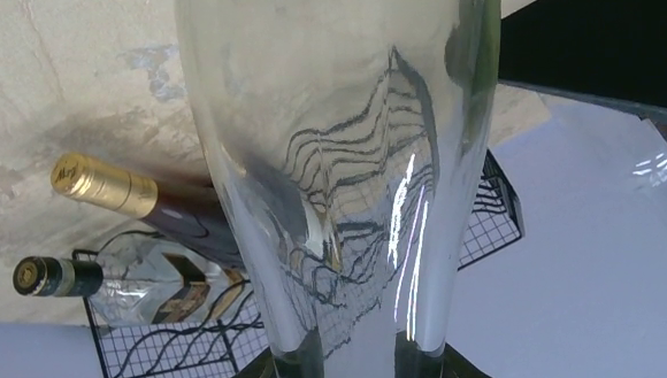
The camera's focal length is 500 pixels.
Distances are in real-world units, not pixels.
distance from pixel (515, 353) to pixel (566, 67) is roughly 0.571 metres
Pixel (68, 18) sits 0.260 metres from the camera.
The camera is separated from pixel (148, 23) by 0.283 metres.
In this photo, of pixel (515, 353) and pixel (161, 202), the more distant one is pixel (515, 353).
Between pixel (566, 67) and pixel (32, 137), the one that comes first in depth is pixel (566, 67).
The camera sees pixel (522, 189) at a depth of 0.683 metres.
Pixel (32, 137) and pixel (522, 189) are 0.579 metres apart.
